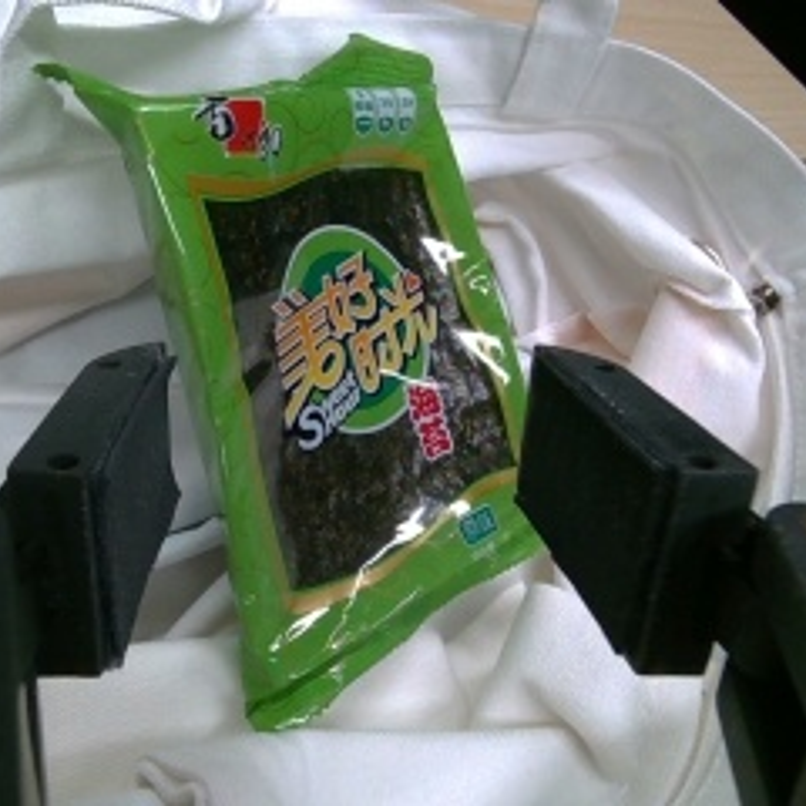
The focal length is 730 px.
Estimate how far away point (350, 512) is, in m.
0.170
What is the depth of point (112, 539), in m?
0.078
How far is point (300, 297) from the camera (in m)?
0.166
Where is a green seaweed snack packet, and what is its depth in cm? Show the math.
Location: (330, 290)
Opposite edges: (242, 90), (416, 630)
Apparent size = sqrt((416 - 242)^2 + (630 - 90)^2) = 567 px
Actual size ≈ 12.8 cm
Depth = focal length * actual size / apparent size = 730 * 12.8 / 567 = 16.5 cm
